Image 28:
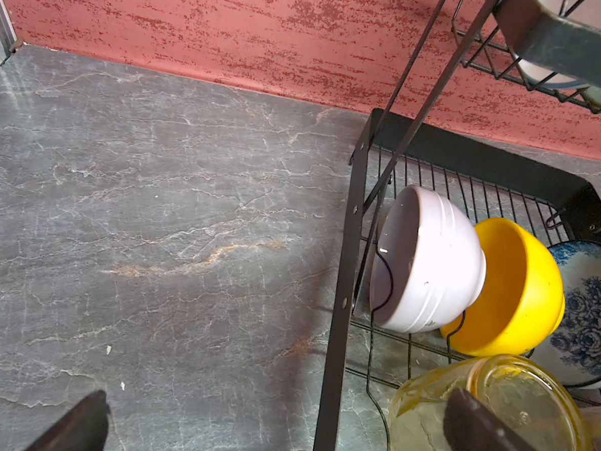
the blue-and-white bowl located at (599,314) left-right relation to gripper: Right
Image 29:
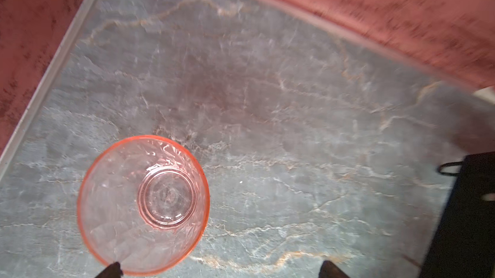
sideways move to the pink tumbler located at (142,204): Left 8 centimeters
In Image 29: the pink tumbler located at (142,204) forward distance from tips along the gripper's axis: 11 centimeters
